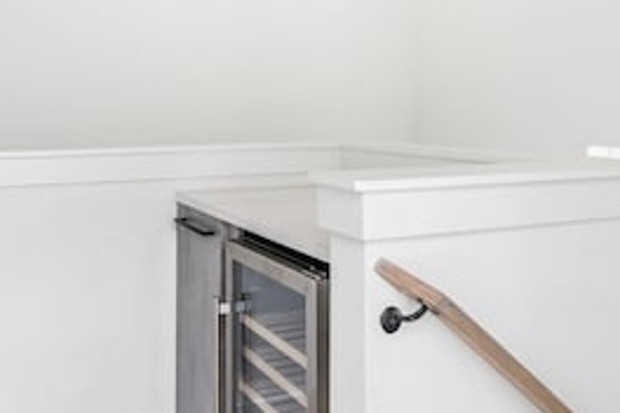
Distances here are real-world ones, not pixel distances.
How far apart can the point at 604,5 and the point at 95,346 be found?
220cm

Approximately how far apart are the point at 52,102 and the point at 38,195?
74cm

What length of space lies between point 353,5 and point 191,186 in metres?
1.52

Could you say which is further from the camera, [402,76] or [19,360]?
[402,76]

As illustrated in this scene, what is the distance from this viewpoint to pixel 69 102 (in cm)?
284

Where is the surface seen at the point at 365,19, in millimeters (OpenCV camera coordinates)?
(269, -944, 3517)

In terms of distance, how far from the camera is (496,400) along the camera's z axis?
5.11 ft

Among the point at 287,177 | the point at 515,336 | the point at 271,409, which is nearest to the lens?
the point at 515,336

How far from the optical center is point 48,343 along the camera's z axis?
2271mm

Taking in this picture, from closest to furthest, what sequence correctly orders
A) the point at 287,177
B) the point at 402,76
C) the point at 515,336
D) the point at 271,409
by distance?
the point at 515,336
the point at 271,409
the point at 287,177
the point at 402,76

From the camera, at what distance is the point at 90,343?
2.34 meters

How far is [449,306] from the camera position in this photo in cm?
137

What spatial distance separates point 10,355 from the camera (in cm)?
222

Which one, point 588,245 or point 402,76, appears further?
point 402,76

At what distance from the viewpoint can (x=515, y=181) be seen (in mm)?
1508

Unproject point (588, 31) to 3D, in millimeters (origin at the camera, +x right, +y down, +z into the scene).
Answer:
(1060, -683, 2772)

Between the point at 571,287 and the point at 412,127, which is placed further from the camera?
the point at 412,127

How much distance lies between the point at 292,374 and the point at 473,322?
557mm

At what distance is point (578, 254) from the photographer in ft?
5.36

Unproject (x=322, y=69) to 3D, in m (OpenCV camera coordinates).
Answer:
(0.05, -0.68, 3.43)

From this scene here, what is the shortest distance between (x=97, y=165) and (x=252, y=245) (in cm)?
68

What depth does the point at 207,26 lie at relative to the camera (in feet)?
10.2

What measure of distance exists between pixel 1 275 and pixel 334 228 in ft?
4.17
